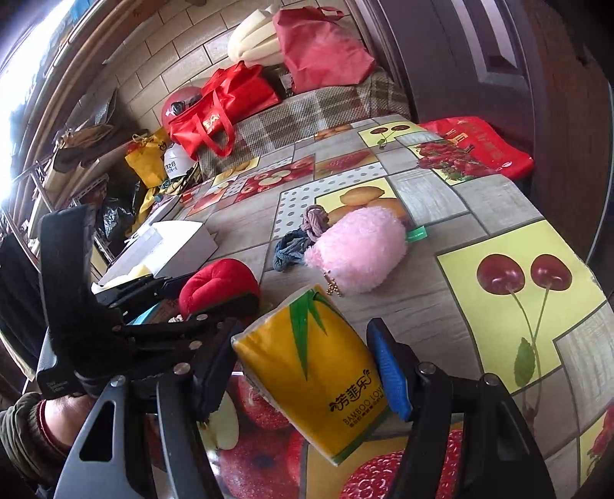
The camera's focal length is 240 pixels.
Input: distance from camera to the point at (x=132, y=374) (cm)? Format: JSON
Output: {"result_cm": 8.2}
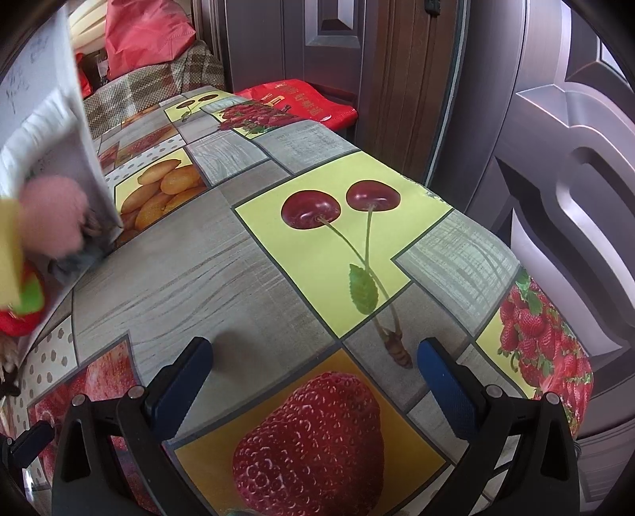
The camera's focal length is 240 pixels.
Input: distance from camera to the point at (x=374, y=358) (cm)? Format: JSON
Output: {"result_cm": 10.6}
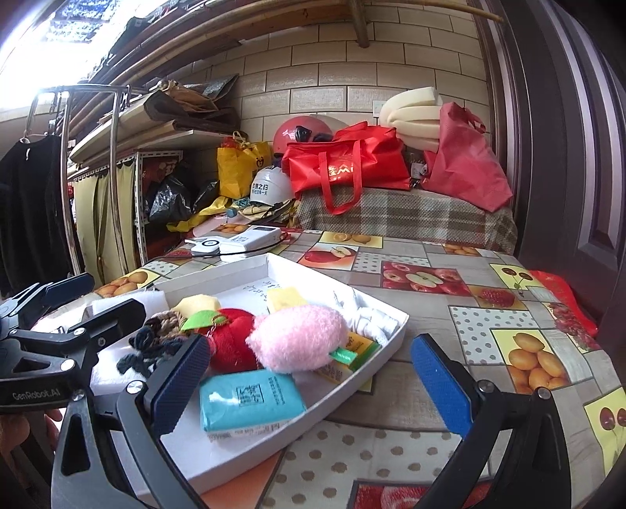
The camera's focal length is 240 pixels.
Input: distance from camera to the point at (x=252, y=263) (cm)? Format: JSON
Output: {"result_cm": 37.3}
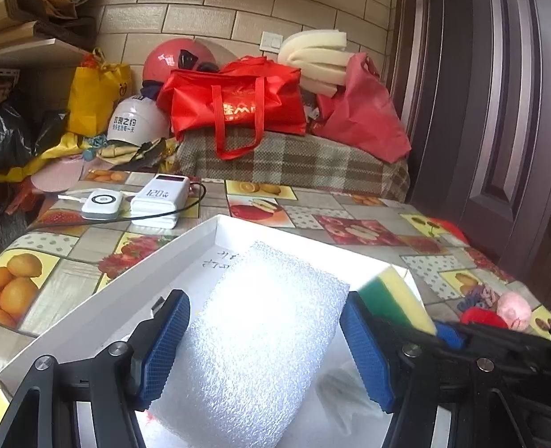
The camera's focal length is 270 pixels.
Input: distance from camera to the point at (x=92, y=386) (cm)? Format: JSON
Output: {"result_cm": 5.2}
